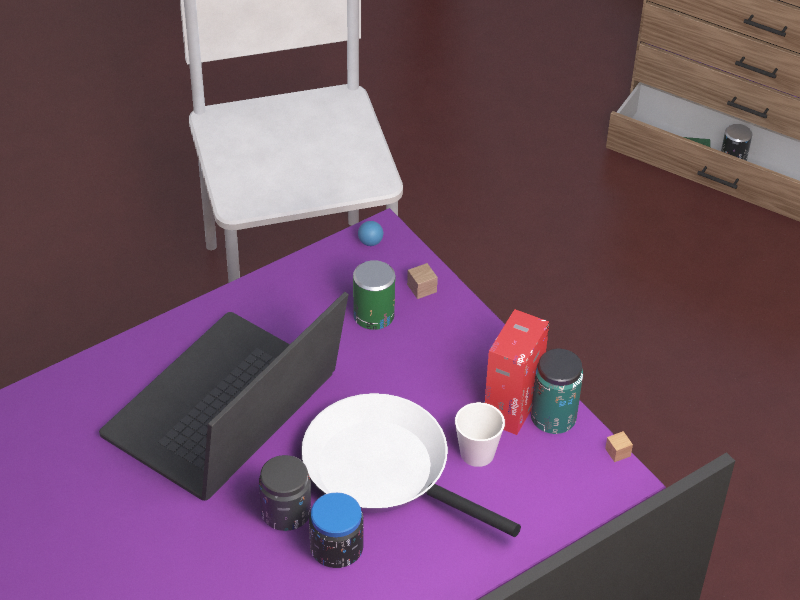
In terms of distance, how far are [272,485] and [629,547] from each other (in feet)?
1.84

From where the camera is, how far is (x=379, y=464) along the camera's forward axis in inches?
111.72

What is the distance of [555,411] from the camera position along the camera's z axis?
9.330ft

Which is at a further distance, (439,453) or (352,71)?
(352,71)

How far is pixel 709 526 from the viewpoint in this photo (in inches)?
107.57

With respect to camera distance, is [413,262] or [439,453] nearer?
[439,453]

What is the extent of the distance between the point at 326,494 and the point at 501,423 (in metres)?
0.33

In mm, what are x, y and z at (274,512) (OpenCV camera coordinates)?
(-199, 337, 2709)

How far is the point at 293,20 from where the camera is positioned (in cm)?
398.0

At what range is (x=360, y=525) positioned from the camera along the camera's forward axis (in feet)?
8.73

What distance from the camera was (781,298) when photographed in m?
4.34

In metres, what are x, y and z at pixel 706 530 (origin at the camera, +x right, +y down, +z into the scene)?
(0.492, 0.370, 2.735)

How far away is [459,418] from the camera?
2819 millimetres

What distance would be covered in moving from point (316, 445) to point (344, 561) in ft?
0.79

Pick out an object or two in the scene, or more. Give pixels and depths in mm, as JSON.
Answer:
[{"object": "cube", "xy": [618, 446], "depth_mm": 2838}, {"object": "pan", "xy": [384, 456], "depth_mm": 2849}]

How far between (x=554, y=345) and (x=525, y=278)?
0.779 feet

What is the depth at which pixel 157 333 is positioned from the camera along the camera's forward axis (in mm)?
3036

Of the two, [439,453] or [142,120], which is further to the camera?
[142,120]
